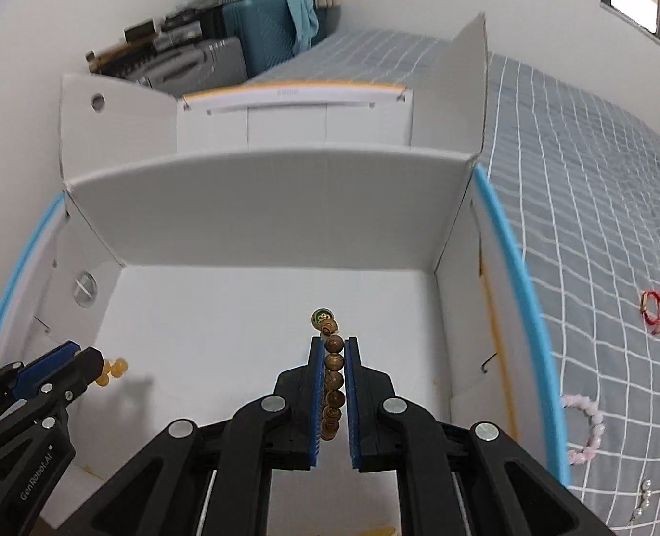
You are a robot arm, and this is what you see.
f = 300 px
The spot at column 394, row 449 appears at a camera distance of 6.2 cm.
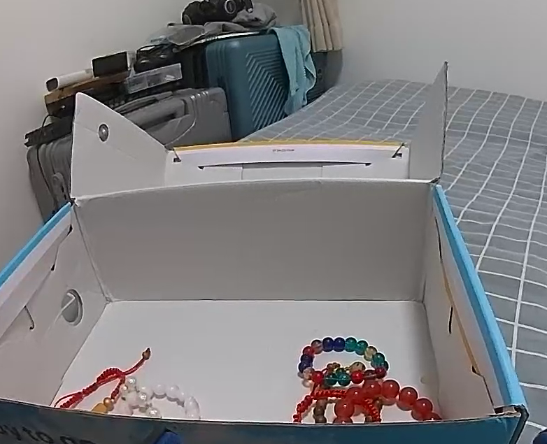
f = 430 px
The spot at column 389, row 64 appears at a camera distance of 129.3 cm.
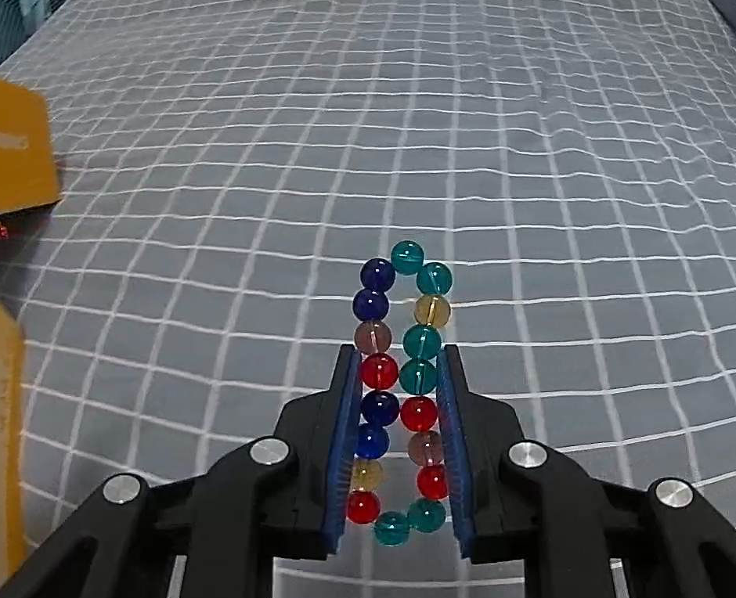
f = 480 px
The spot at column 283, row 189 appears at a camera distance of 41.3 cm.
